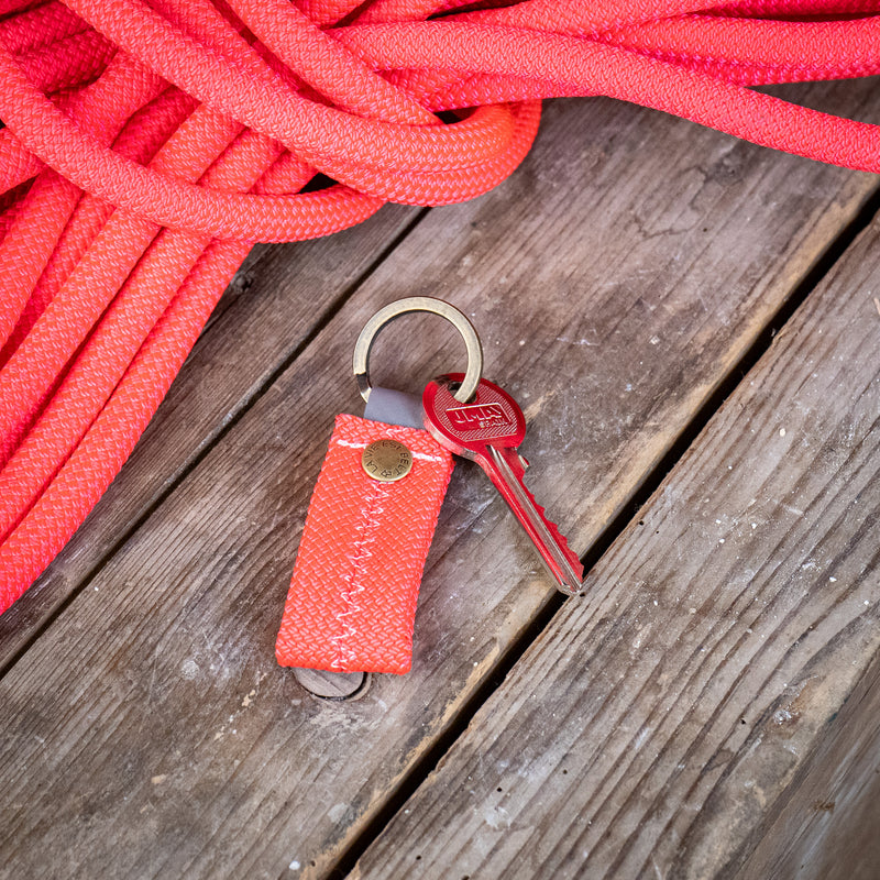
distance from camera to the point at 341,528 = 10.1 in
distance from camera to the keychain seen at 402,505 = 10.2 in
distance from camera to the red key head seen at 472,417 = 10.4 in
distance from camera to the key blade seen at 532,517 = 10.3 in
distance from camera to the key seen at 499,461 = 10.4 in
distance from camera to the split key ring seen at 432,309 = 10.5 in
